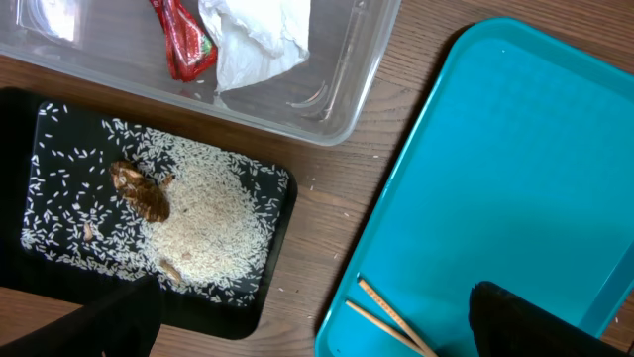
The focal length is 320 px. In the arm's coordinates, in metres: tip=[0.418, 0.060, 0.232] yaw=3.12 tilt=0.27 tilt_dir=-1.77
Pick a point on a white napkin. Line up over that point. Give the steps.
White napkin: pixel (256, 28)
Where the gripper would land: (305, 168)
Gap right in the picture ≈ -0.043 m
Gap up in the picture ≈ 0.123 m
Picture right, in the arm's axes = (cos(yaw), sin(yaw)) = (cos(3.12), sin(3.12)) = (-1.000, 0.022)
Picture up, in the arm's axes = (-sin(yaw), cos(yaw)) = (-0.022, -1.000)
Move = gap right * picture right + gap up * picture up = -0.043 * (-1.000, 0.022) + 0.123 * (-0.022, -1.000) = (0.040, -0.124) m
Goal = tip + move = (0.418, 0.060) + (0.040, -0.124) = (0.458, -0.064) m
Distance to move = sqrt(0.040^2 + (-0.124)^2) = 0.130 m
Lined up before the move (within 0.02 m)? 0.130 >= 0.02, so no
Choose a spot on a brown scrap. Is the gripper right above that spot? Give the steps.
Brown scrap: pixel (144, 196)
Where the gripper would land: (305, 168)
Gap right in the picture ≈ -0.155 m
Gap up in the picture ≈ -0.024 m
Picture right, in the arm's axes = (cos(yaw), sin(yaw)) = (cos(3.12), sin(3.12)) = (-1.000, 0.022)
Picture up, in the arm's axes = (-sin(yaw), cos(yaw)) = (-0.022, -1.000)
Move = gap right * picture right + gap up * picture up = -0.155 * (-1.000, 0.022) + (-0.024) * (-0.022, -1.000) = (0.156, 0.021) m
Goal = tip + move = (0.418, 0.060) + (0.156, 0.021) = (0.574, 0.081) m
Distance to move = sqrt(0.156^2 + 0.021^2) = 0.157 m
Lined up (within 0.02 m)? 0.157 >= 0.02, so no
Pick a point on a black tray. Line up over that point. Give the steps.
Black tray: pixel (41, 277)
Where the gripper would land: (305, 168)
Gap right in the picture ≈ -0.275 m
Gap up in the picture ≈ -0.114 m
Picture right, in the arm's axes = (cos(yaw), sin(yaw)) = (cos(3.12), sin(3.12)) = (-1.000, 0.022)
Picture up, in the arm's axes = (-sin(yaw), cos(yaw)) = (-0.022, -1.000)
Move = gap right * picture right + gap up * picture up = -0.275 * (-1.000, 0.022) + (-0.114) * (-0.022, -1.000) = (0.278, 0.108) m
Goal = tip + move = (0.418, 0.060) + (0.278, 0.108) = (0.696, 0.168) m
Distance to move = sqrt(0.278^2 + 0.108^2) = 0.298 m
Lined up before the move (within 0.02 m)? 0.298 >= 0.02, so no
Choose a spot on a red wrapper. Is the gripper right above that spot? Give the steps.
Red wrapper: pixel (192, 51)
Where the gripper would land: (305, 168)
Gap right in the picture ≈ -0.099 m
Gap up in the picture ≈ 0.107 m
Picture right, in the arm's axes = (cos(yaw), sin(yaw)) = (cos(3.12), sin(3.12)) = (-1.000, 0.022)
Picture up, in the arm's axes = (-sin(yaw), cos(yaw)) = (-0.022, -1.000)
Move = gap right * picture right + gap up * picture up = -0.099 * (-1.000, 0.022) + 0.107 * (-0.022, -1.000) = (0.097, -0.109) m
Goal = tip + move = (0.418, 0.060) + (0.097, -0.109) = (0.515, -0.049) m
Distance to move = sqrt(0.097^2 + (-0.109)^2) = 0.146 m
Lined up (within 0.02 m)? 0.146 >= 0.02, so no
